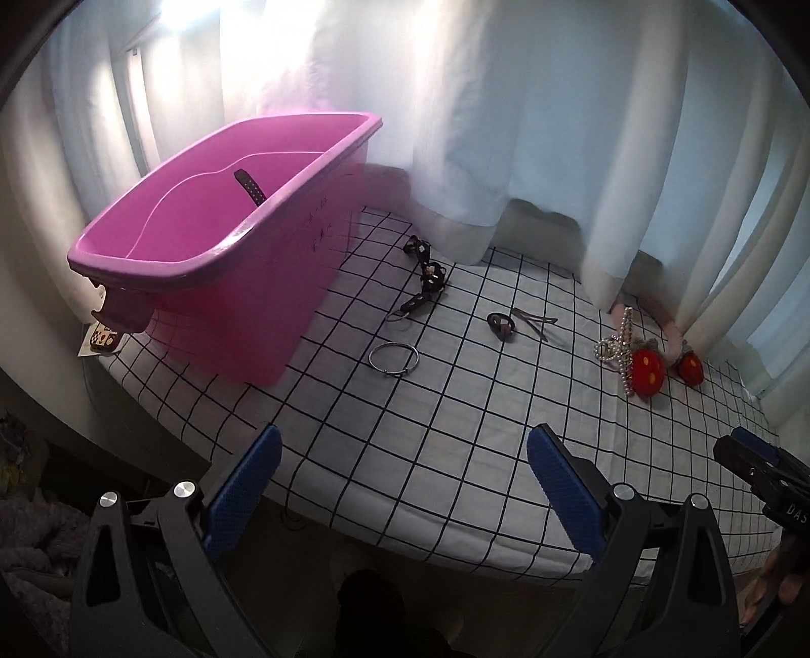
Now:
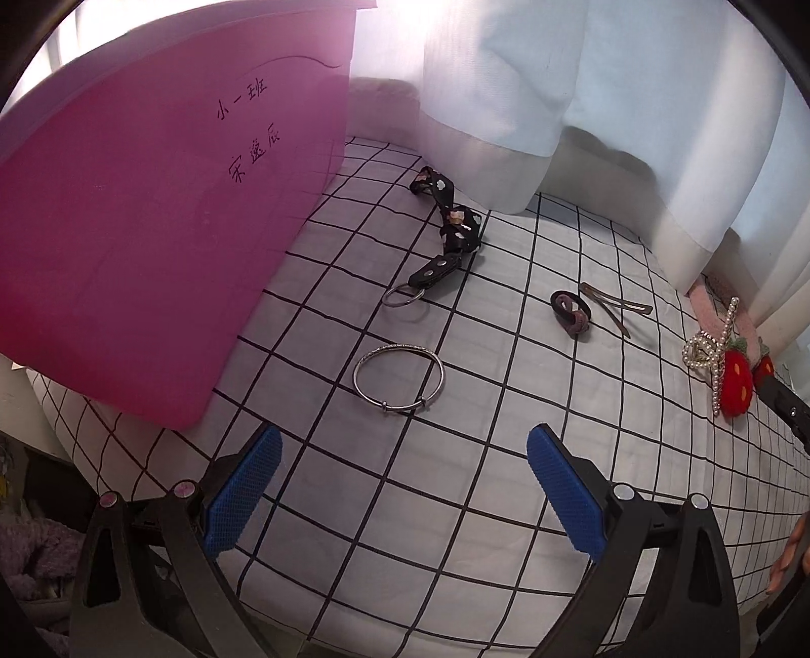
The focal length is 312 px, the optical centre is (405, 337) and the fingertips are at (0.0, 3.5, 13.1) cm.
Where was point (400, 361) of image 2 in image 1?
[394, 351]
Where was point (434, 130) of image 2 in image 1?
[419, 209]
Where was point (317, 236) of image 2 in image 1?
[345, 280]
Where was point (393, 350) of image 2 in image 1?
[390, 345]
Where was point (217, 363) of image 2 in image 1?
[290, 349]
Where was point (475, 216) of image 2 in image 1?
[442, 269]
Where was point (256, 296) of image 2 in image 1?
[311, 314]
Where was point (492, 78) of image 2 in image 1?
[453, 179]
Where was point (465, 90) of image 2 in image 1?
[437, 185]
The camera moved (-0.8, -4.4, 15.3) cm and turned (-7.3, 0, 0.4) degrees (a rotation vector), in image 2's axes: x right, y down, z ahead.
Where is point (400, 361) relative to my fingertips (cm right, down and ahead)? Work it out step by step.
In image 1: (394, 351)
Lens distortion: small
With the camera's turn undone = (394, 351) rotated by (7.3, 0, -0.4) degrees = (394, 311)
Disparity in y = 311 - 361 = -50 px
Pixels from centre = 311 - 337 = -26 px
Depth = (focal length * move down - pixels from centre * move ahead) / disparity = (312 * (-4.4) - (-26) * 15.3) / (-50) = (-1372.8 - (-397.8)) / (-50) = -975 / (-50) = 19.5 cm
Right of the camera = (x - centre x) * depth / focal length = (400 - 405) * 19.5 / 312 = -0.3 cm
Down from the camera = (y - centre y) * depth / focal length = (361 - 337) * 19.5 / 312 = 1.5 cm
From the fingertips = (right, down, depth) - fingertips = (-0.3, 1.5, 19.5) - (0.0, 3.5, 13.1) = (-0.3, -2.0, 6.4) cm
If I closed now, would that point be between the fingertips? no
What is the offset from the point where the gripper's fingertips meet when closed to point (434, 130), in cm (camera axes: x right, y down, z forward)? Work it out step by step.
In image 1: (419, 209)
Lens distortion: too large to triangulate
Depth by eye: about 24.8 cm
Right of the camera: about 2.8 cm
Down from the camera: about -19.7 cm
From the fingertips = (right, down, depth) - fingertips = (2.8, -19.7, 24.8) - (0.0, 3.5, 13.1) = (2.8, -23.2, 11.7) cm
If I closed now, would that point be between the fingertips? no
